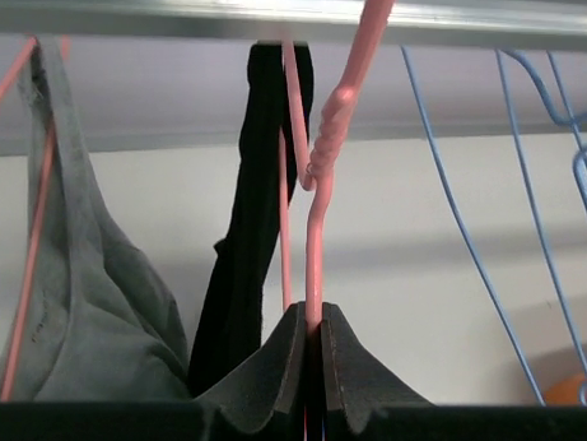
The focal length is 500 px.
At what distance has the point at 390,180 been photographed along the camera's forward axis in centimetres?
72.8

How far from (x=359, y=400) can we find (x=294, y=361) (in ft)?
0.078

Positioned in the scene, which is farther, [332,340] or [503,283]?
[503,283]

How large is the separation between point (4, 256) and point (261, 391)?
0.589m

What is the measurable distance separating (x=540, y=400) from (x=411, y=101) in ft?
1.476

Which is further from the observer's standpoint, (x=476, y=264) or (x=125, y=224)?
(x=476, y=264)

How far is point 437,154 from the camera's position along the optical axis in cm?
75.5

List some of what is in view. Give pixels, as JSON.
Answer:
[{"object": "pink hanger wire", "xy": [330, 134]}, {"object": "grey garment", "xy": [101, 312]}]

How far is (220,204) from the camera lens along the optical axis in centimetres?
65.7

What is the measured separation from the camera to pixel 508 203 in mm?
752

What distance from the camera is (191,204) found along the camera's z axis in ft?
2.130

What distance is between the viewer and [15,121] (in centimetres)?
63.1

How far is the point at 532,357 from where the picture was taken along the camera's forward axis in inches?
25.18

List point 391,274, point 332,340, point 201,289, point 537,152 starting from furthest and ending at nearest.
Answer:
1. point 537,152
2. point 391,274
3. point 201,289
4. point 332,340

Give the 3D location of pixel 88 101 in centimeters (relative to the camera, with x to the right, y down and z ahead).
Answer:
(-24.6, -14.2, 62.4)

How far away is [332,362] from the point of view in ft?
0.311

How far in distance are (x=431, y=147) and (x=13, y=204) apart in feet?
1.867

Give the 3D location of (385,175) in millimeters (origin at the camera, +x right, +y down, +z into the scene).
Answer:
(134, -65, 730)
